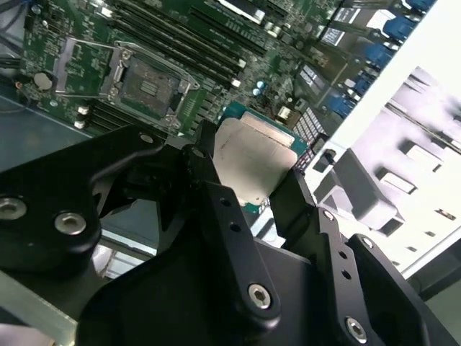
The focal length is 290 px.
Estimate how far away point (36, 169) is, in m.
0.07
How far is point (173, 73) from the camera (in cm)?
32.5
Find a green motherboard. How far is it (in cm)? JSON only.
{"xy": [112, 64], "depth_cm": 31.3}
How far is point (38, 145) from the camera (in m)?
0.34
